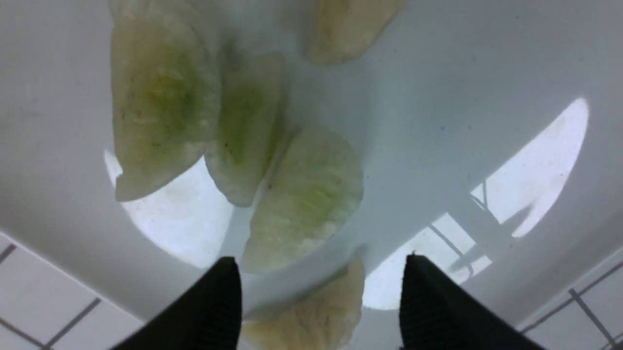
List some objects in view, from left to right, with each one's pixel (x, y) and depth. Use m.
- pale green dumpling: [166, 82], 0.133 m
- pale green dumpling: [249, 127], 0.147 m
- pale green dumpling: [317, 185], 0.158 m
- pale green dumpling: [327, 319], 0.180 m

